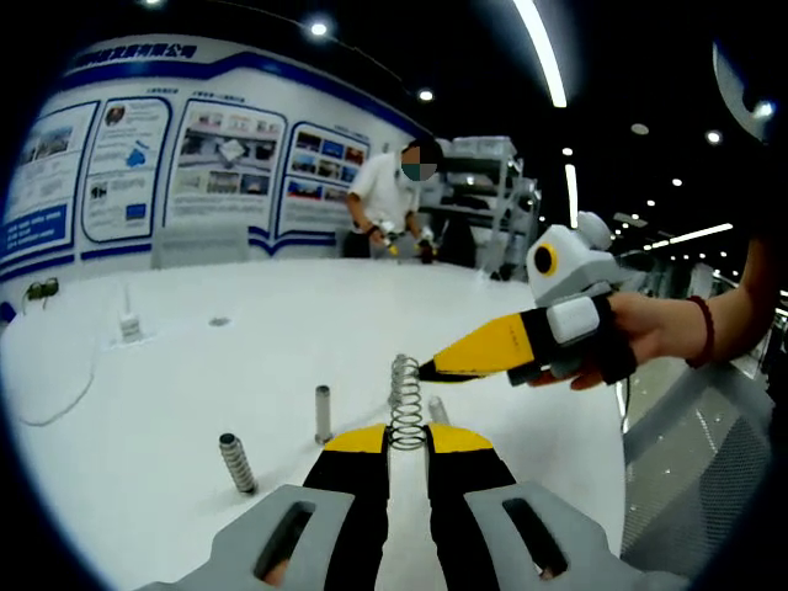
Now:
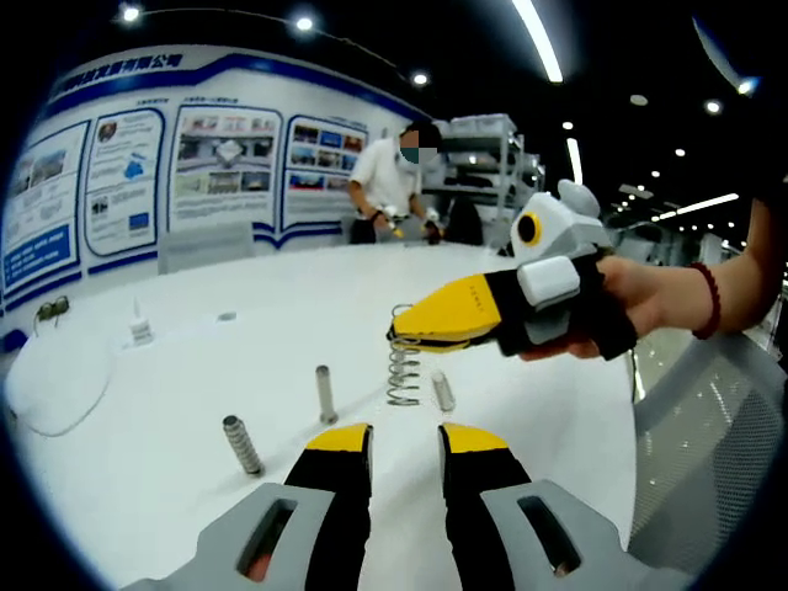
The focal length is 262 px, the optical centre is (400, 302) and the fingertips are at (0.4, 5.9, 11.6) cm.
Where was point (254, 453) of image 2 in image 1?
[249, 472]
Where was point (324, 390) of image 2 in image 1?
[323, 410]
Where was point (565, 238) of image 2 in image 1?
[581, 273]
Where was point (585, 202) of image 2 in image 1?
[601, 236]
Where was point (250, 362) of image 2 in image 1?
[243, 373]
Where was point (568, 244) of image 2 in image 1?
[584, 279]
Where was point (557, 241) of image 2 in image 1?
[573, 275]
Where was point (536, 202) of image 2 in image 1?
[552, 234]
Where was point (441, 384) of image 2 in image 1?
[436, 407]
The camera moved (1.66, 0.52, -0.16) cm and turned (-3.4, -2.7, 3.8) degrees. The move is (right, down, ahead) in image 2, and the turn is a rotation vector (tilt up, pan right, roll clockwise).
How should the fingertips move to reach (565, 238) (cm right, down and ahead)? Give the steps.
Same point in image 1: (581, 273)
Lens distortion: too large to triangulate
Depth by eye ≈ 14.9 cm
Right of the camera ≈ 11.3 cm
Down from the camera ≈ -4.4 cm
From the fingertips = (right, down, depth) - fingertips = (11.3, -4.4, 14.9) - (0.4, 5.9, 11.6) = (10.9, -10.3, 3.3) cm
Would the fingertips close on that exact spot? no
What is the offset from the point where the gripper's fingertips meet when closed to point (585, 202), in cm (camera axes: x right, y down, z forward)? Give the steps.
Same point in image 1: (601, 236)
Lens distortion: too large to triangulate
Depth by eye ≈ 15.5 cm
Right of the camera ≈ 14.4 cm
Down from the camera ≈ -7.7 cm
From the fingertips = (right, down, depth) - fingertips = (14.4, -7.7, 15.5) - (0.4, 5.9, 11.6) = (14.0, -13.6, 3.9) cm
Would the fingertips close on that exact spot? no
